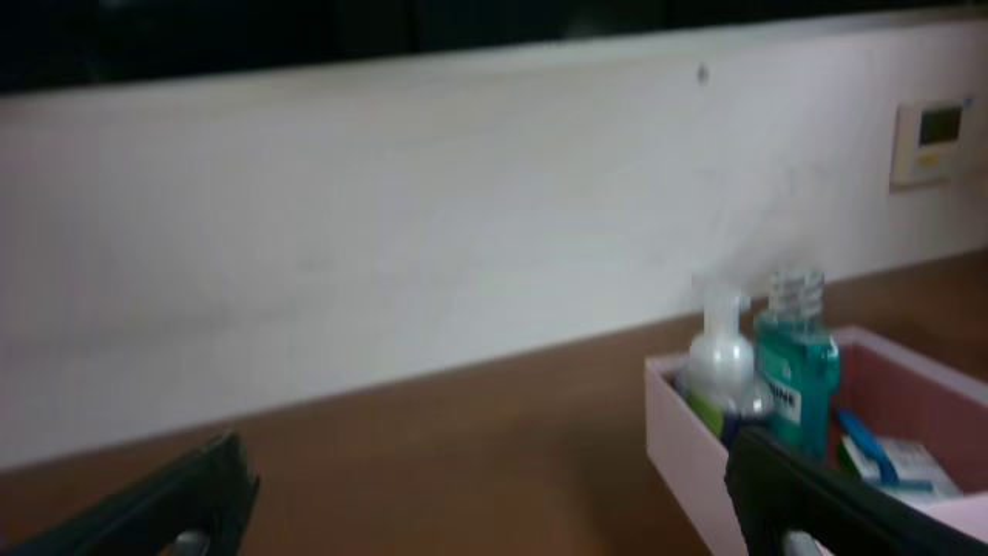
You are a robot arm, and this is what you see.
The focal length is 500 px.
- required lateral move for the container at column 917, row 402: Right
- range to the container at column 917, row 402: 38.1 cm
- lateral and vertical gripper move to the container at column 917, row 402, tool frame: Right 32.5 cm; down 18.1 cm
